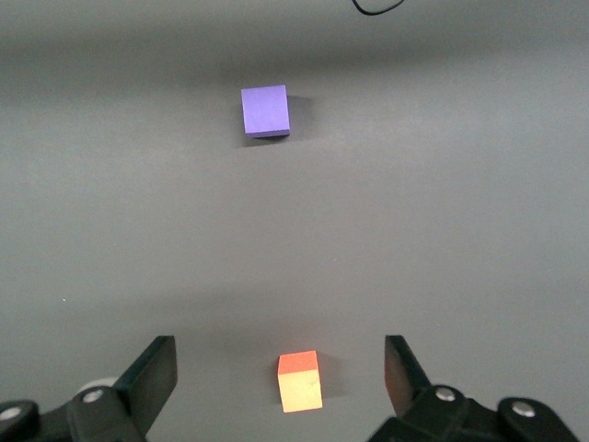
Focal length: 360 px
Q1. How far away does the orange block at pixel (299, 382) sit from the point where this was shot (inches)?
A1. The range from the camera to the orange block at pixel (299, 382) is 21.1 in.

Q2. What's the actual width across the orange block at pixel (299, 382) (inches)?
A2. The true width of the orange block at pixel (299, 382) is 2.5 in.

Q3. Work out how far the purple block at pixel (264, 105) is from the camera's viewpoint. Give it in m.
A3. Seen from the camera, the purple block at pixel (264, 105) lies at a depth of 0.486 m.

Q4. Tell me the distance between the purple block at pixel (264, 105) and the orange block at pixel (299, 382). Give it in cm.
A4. As the crow flies, the purple block at pixel (264, 105) to the orange block at pixel (299, 382) is 40.7 cm.

